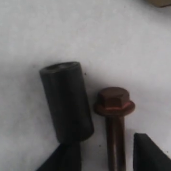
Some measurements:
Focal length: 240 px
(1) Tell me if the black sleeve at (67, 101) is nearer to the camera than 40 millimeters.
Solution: No
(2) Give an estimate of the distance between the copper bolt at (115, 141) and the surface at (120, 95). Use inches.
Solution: 1.0 inches
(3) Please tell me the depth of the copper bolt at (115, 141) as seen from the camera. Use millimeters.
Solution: 120 millimeters
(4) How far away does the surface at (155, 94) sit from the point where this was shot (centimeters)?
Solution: 13.4 centimeters
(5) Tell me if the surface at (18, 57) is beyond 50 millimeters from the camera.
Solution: Yes
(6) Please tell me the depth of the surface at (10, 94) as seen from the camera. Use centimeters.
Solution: 10.9 centimeters
